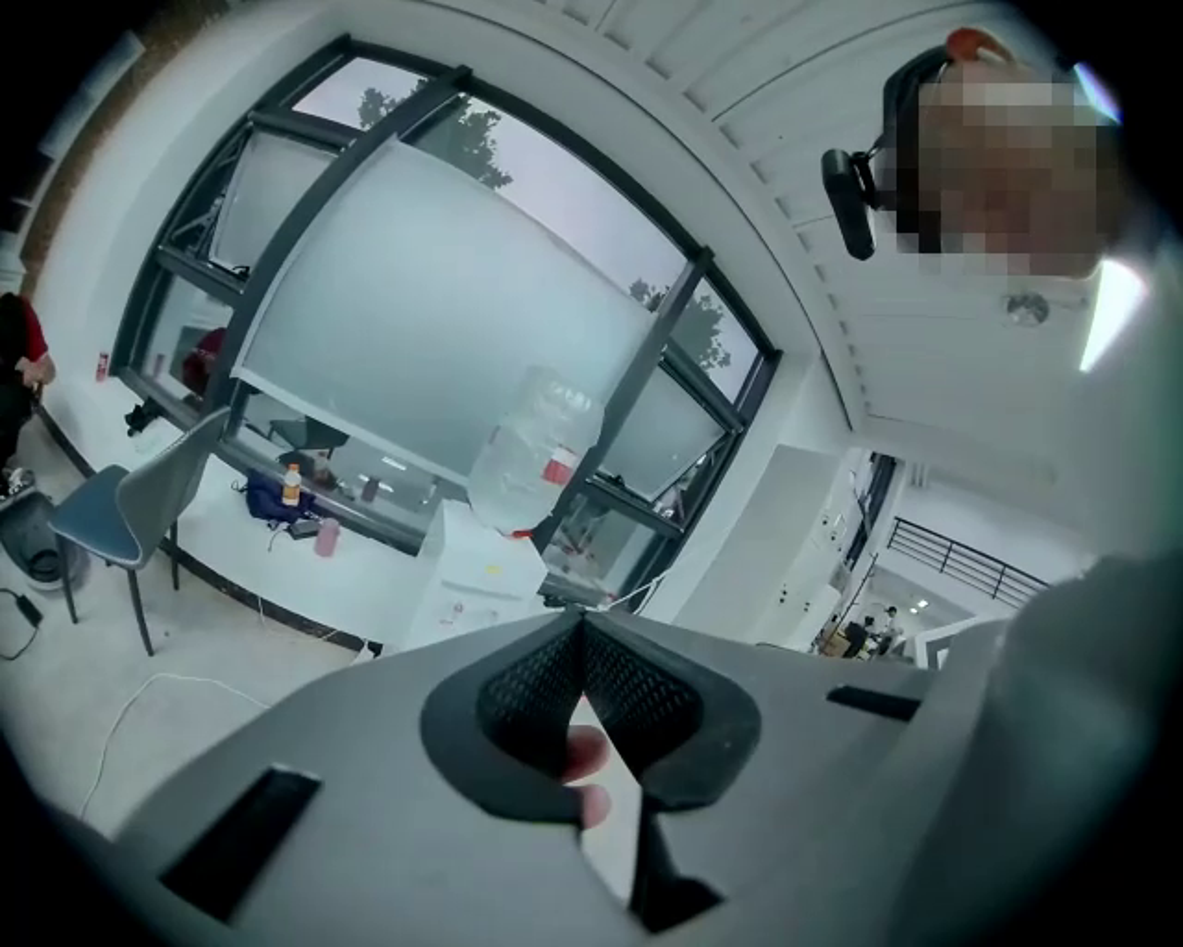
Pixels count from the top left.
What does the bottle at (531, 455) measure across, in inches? 9.1 inches
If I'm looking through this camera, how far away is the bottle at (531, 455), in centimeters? 67.0 centimeters
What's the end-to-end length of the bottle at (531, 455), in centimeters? 41.7 centimeters
